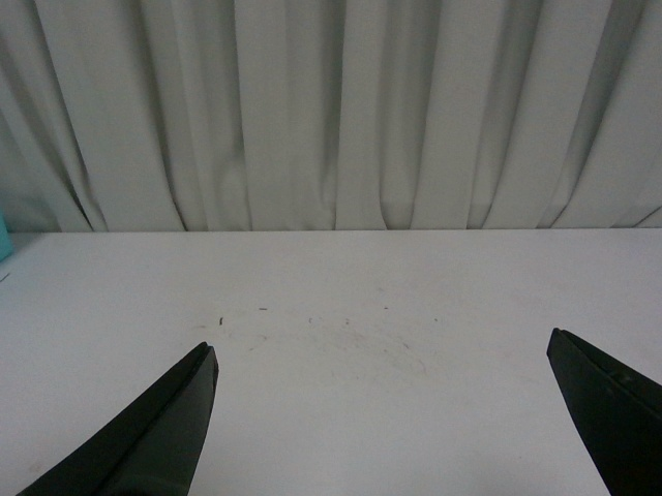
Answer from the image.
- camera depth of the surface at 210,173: 59.7cm
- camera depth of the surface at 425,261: 63.8cm
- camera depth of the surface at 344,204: 62.0cm
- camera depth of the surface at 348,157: 58.2cm
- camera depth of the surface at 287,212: 63.1cm
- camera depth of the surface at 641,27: 49.6cm
